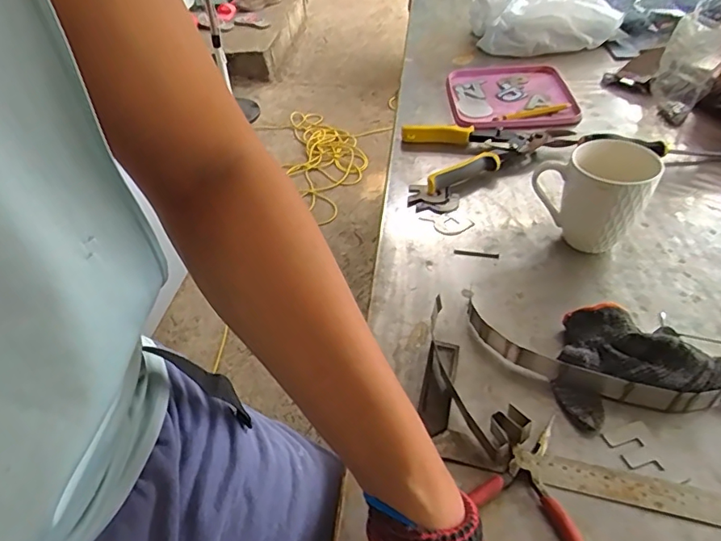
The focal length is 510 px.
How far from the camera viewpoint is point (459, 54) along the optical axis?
1017 mm

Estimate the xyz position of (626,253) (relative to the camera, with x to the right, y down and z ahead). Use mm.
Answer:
(300, -20, 608)

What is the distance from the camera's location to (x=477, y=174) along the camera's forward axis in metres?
0.725

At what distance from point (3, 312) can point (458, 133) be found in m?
0.693

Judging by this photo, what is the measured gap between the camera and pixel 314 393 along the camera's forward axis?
0.307 metres

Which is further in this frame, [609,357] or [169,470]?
[609,357]

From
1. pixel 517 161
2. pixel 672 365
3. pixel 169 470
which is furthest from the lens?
pixel 517 161

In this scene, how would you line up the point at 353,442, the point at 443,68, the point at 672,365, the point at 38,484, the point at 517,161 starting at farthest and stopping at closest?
1. the point at 443,68
2. the point at 517,161
3. the point at 672,365
4. the point at 353,442
5. the point at 38,484

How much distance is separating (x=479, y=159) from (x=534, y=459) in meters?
0.430

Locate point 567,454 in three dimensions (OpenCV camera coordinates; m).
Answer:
(0.167, 0.149, 0.433)

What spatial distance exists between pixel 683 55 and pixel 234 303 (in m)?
0.977

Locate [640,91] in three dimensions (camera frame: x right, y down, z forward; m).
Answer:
(0.449, -0.289, 0.867)

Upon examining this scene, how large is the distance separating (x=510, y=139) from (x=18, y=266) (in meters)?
0.679

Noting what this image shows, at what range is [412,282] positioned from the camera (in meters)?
0.582

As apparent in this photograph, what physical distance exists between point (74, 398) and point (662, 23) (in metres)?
1.167

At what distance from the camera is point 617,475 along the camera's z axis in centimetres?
41.6

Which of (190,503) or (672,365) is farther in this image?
(672,365)

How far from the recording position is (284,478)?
409mm

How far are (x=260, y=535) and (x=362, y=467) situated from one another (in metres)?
0.145

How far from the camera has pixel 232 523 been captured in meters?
0.370

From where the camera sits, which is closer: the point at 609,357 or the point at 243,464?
the point at 243,464

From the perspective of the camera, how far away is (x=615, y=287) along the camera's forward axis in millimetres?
566

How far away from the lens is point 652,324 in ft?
1.778
